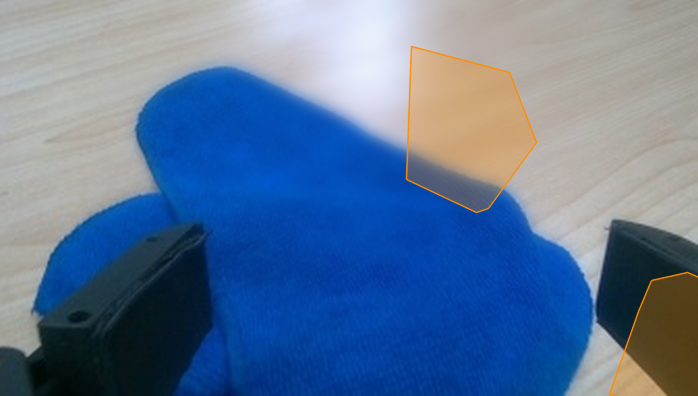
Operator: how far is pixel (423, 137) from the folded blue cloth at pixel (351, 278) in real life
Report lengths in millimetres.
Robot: 96
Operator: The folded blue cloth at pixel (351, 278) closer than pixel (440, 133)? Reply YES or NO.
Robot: YES.
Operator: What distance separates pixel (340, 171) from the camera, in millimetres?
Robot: 201
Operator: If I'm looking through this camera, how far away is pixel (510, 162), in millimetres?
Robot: 217
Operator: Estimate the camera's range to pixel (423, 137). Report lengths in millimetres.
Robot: 226
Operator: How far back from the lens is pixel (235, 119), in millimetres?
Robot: 222
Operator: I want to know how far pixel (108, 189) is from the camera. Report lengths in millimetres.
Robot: 201
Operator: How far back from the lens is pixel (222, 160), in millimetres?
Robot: 205
